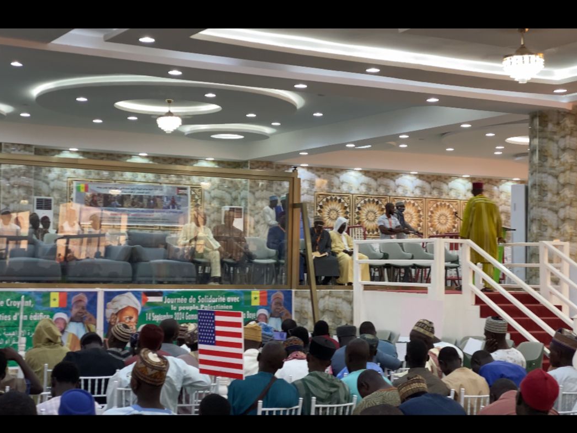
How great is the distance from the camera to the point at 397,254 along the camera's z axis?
1494cm

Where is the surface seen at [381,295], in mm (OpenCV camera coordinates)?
(1334, 1132, 11841)

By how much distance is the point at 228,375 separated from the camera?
5.30 metres

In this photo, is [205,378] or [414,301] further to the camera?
[414,301]

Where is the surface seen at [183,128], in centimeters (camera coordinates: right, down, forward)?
(-214, -180, 1688)

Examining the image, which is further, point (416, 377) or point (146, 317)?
point (146, 317)

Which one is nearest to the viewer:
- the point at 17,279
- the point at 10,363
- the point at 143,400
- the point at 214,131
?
the point at 143,400

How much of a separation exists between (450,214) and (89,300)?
13658 millimetres

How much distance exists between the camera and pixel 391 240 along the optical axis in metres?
12.0

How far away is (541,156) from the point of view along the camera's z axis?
12.8m

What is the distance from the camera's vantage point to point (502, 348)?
23.9 ft

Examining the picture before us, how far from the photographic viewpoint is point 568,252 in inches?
474

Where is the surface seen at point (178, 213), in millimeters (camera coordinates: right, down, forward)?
(-1552, -39, 11681)

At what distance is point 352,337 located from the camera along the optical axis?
7.76 metres

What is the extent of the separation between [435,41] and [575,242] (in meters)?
4.62

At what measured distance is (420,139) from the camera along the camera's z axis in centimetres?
1795

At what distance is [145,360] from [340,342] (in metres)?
3.97

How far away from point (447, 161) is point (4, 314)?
13.9m

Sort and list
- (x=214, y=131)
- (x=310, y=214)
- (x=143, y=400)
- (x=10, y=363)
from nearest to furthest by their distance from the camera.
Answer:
(x=143, y=400)
(x=10, y=363)
(x=214, y=131)
(x=310, y=214)

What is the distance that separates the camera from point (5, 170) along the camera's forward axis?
10.6m

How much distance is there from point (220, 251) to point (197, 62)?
2944 millimetres

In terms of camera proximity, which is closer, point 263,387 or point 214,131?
point 263,387

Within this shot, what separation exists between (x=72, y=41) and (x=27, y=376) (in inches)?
198
